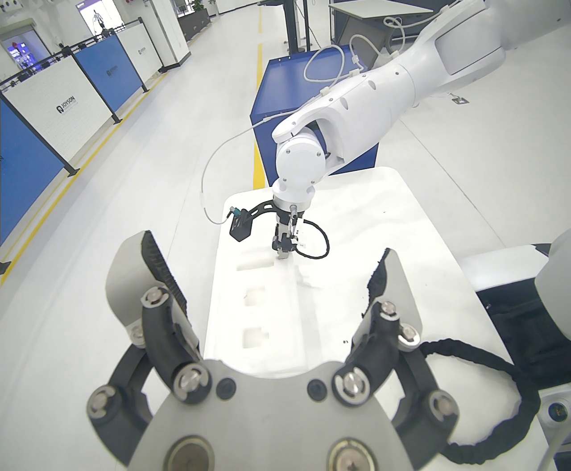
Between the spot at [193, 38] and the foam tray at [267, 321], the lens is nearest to the foam tray at [267, 321].
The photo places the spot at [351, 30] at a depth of 2.20 meters.
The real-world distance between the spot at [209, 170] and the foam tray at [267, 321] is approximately 1.88 meters.
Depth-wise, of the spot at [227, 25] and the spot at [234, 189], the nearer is the spot at [234, 189].
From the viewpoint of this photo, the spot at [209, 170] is 2.03 meters away.
